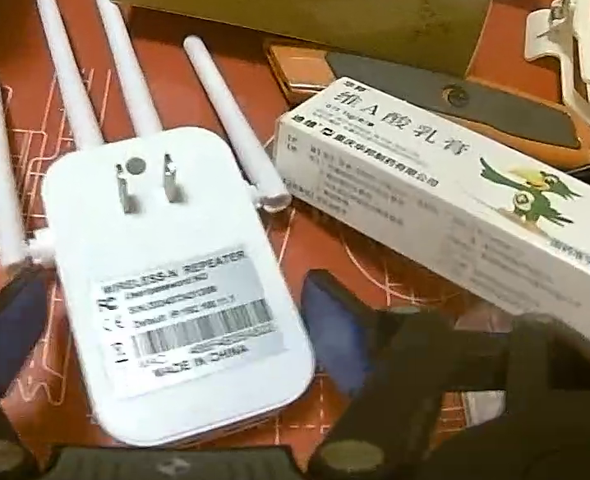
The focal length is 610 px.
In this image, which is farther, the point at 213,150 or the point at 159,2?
the point at 159,2

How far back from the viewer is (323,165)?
0.188 metres

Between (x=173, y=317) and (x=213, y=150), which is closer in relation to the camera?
(x=173, y=317)

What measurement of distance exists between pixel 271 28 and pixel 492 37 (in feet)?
0.386

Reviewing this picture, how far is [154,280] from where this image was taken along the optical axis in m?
0.156

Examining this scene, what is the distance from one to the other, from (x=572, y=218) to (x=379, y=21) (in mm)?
105

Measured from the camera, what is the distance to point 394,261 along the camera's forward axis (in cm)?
21.2

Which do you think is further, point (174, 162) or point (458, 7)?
point (458, 7)

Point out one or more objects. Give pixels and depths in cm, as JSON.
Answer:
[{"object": "white wireless repeater", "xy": [177, 268], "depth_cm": 15.9}]

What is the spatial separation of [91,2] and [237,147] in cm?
10.1

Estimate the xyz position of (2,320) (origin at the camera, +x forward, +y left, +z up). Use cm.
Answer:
(10.7, 5.5, -1.7)

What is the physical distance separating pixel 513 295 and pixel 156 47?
163 millimetres

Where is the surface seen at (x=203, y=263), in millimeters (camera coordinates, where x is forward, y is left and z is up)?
(161, 24, -6)

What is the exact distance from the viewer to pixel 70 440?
164 mm

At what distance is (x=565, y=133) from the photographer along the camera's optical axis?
230 mm

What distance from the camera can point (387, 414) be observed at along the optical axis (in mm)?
78

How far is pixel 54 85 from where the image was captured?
0.704 ft

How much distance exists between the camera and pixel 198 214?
0.547ft
